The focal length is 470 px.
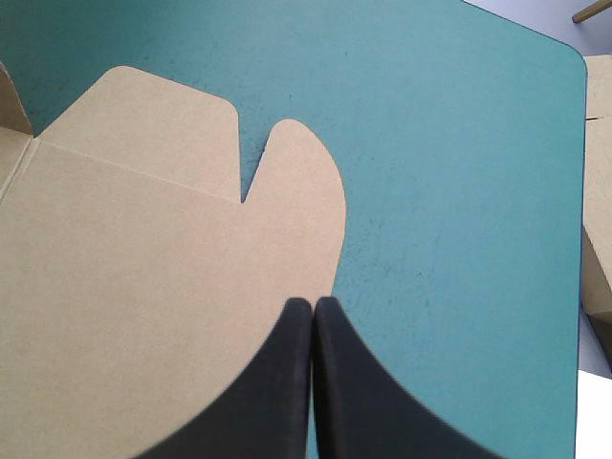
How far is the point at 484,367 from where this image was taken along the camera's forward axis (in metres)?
0.449

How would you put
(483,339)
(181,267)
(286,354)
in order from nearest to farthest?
(286,354), (181,267), (483,339)

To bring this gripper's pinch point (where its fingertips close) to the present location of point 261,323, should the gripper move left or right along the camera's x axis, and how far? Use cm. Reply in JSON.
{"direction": "left", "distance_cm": 3.9}

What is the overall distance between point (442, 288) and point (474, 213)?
0.093 m

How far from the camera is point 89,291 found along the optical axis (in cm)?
37.9

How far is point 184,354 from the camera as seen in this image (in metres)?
0.383

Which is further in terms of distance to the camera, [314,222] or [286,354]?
[314,222]

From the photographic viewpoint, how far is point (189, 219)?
1.372ft

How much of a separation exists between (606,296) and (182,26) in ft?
2.161

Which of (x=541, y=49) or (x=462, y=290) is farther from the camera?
(x=541, y=49)

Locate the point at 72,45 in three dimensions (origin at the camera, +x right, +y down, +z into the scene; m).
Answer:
(-0.215, -0.149, 0.439)

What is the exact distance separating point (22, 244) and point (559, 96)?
597 mm

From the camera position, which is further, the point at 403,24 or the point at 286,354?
the point at 403,24

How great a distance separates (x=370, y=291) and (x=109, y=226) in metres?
0.238

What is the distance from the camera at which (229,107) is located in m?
0.463

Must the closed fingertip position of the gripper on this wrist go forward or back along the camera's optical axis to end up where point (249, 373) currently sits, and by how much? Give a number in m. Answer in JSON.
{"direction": "back", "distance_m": 0.039}

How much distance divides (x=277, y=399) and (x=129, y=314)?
1.119ft

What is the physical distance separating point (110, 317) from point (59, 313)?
3.7 cm

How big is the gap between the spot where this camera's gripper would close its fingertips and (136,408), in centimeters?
29.9

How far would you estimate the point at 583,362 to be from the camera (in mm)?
709

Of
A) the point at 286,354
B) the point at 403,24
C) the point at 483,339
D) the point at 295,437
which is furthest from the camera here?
the point at 403,24

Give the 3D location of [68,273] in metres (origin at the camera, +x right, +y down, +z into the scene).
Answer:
(-0.189, 0.053, 0.379)

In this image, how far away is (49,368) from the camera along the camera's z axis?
13.98 inches

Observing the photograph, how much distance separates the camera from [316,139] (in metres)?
0.477

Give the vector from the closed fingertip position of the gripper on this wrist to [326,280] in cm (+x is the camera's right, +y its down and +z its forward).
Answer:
(1.8, 3.5, 31.2)

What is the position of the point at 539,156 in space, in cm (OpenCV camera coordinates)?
(26.8, -5.9, 54.6)

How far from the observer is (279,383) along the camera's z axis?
8.0 cm
